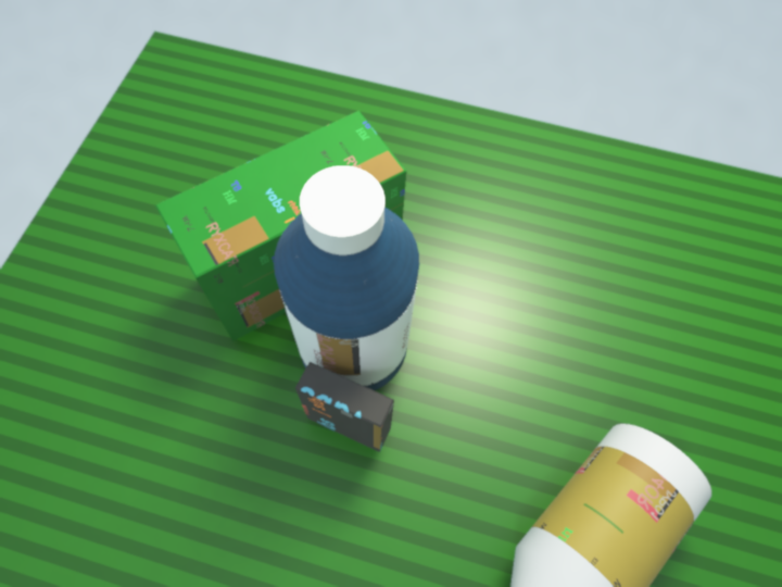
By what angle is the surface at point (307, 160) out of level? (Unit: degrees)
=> 0 degrees.
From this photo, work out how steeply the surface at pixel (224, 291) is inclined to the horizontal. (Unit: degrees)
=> 90 degrees.
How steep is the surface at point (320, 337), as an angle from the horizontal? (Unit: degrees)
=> 90 degrees.
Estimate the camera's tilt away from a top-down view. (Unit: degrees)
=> 26 degrees.
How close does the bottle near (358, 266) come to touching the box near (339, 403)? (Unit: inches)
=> 0.2 in.
